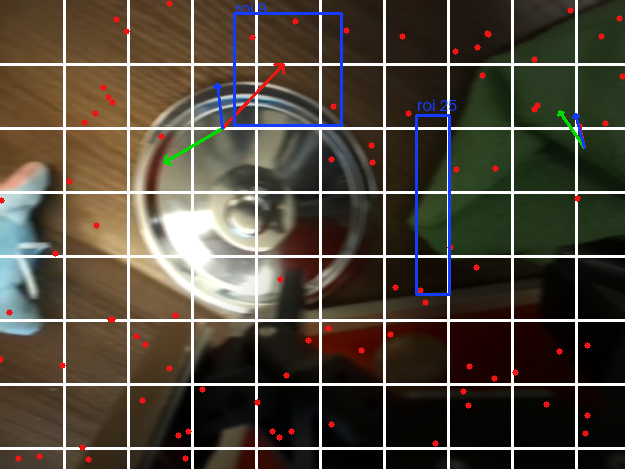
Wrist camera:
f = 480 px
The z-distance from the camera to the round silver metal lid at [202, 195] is 7.9 inches.
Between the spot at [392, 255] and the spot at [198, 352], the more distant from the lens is the spot at [392, 255].
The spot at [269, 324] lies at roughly 4.7 inches from the camera.
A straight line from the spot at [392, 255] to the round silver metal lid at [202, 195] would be 3.3 inches long.
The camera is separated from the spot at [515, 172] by 7.1 inches.
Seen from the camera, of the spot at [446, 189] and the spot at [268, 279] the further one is the spot at [268, 279].
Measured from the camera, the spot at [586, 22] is 5.9 inches away.
